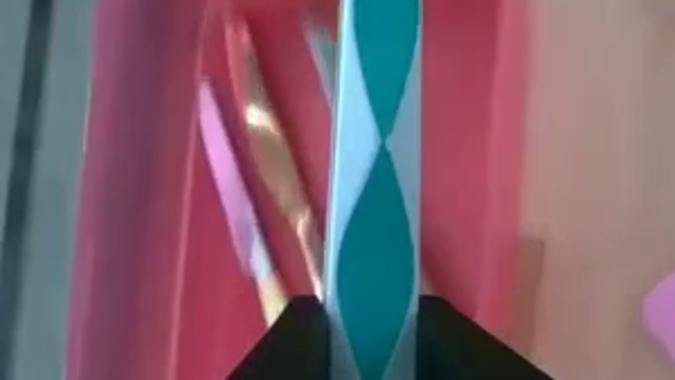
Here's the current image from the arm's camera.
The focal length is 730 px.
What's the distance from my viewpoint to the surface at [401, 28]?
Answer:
0.10 metres.
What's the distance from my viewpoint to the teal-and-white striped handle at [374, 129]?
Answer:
0.10 metres.
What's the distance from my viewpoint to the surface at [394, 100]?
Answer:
0.10 metres.
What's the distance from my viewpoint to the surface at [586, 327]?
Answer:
0.29 metres.
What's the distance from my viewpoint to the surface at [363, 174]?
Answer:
0.10 metres.
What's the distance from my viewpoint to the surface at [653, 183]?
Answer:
0.28 metres.
